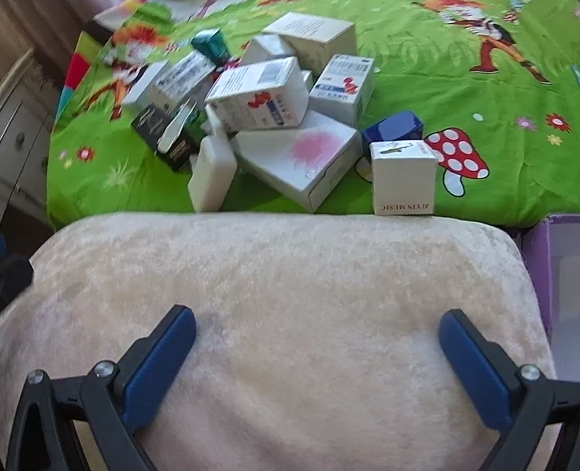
which is deeper the point at (413, 20) or the point at (397, 197)
Reply in plain English.
=> The point at (413, 20) is more distant.
Say whether the point at (205, 125) is located less than 4 inches from the camera that shot this. (yes/no)
=> No
In this picture, how far from the camera is the point at (168, 143)? Reply in plain English.
=> The point at (168, 143) sits about 9 inches away.
Compute the depth of the point at (176, 159) in camera coordinates. Reply in plain English.
=> 10 inches or so.
How much distance separates the camera from the point at (117, 367)? Reply in plain English.
=> Approximately 3 inches.
For this image, determine the depth of the point at (268, 82). Reply in plain English.
=> Maybe 7 inches.
What is the Euclidean distance between the point at (268, 82) and the point at (413, 20)? Reply in plain English.
=> approx 11 inches
Measure the straight-line distance from the point at (205, 125) to the point at (168, 143). Reply in plain English.
=> Estimated: 2 inches.
